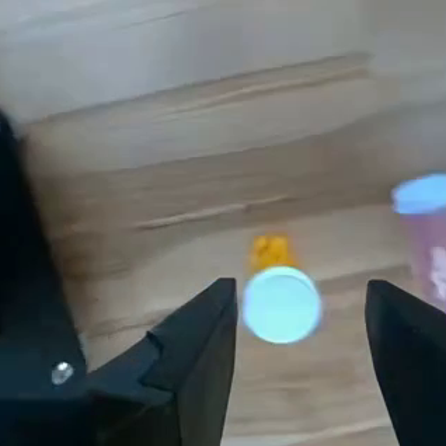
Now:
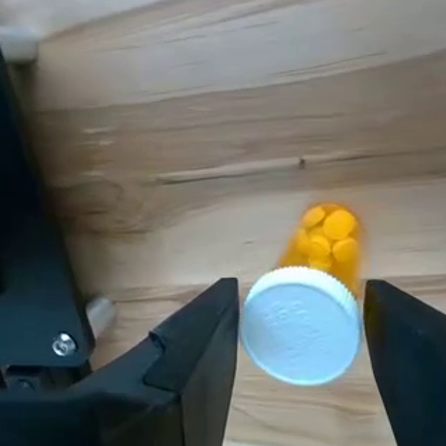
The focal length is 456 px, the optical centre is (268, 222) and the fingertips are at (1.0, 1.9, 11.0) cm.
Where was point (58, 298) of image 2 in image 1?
[54, 332]
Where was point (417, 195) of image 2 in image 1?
[326, 222]
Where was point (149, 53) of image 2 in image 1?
[128, 133]
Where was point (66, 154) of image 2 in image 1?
[57, 212]
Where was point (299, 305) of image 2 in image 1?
[288, 290]
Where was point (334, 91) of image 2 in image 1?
[266, 158]
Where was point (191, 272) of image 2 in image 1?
[166, 299]
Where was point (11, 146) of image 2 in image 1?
[26, 207]
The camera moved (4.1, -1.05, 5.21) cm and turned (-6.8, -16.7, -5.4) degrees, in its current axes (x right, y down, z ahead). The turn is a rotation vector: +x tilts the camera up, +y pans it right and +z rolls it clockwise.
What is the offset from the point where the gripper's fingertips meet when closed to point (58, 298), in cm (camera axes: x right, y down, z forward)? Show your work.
Match in image 1: (54, 332)
Lens distortion: small
Corrected for the turn = (54, 332) rotated by (6.8, 16.7, 5.4) degrees = (197, 256)
Parallax in x = 197 - 58 = 139 px
Pixels from centre = 197 - 268 = -71 px
Depth = (focal length · move right - pixels from centre · move ahead) / parallax = (456 · 4.1 - (-71) · 5.21) / 139 = (1869.6 - (-369.91)) / 139 = 2239.51 / 139 = 16.1 cm
Right of the camera = (x - centre x) · depth / focal length = (58 - 268) · 16.1 / 456 = -7.4 cm
Down from the camera = (y - centre y) · depth / focal length = (298 - 222) · 16.1 / 456 = 2.7 cm
From the fingertips = (right, down, depth) - fingertips = (-7.4, 2.7, 16.1) - (1.0, 1.9, 11.0) = (-8.4, 0.8, 5.1) cm
Between the fingers? no
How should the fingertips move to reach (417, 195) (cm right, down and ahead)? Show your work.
Match in image 1: (326, 222)
Lens distortion: small
Corrected for the turn = (326, 222) rotated by (6.8, 16.7, 5.4) degrees = (474, 178)
Parallax in x = 474 - 417 = 57 px
Pixels from centre = 474 - 268 = 206 px
Depth = (focal length · move right - pixels from centre · move ahead) / parallax = (456 · 4.1 - 206 · 5.21) / 57 = (1869.6 - 1073.26) / 57 = 796.34 / 57 = 14.0 cm
Right of the camera = (x - centre x) · depth / focal length = (417 - 268) · 14.0 / 456 = 4.6 cm
Down from the camera = (y - centre y) · depth / focal length = (195 - 222) · 14.0 / 456 = -0.8 cm
From the fingertips = (right, down, depth) - fingertips = (4.6, -0.8, 14.0) - (1.0, 1.9, 11.0) = (3.6, -2.7, 3.0) cm
Between the fingers? no
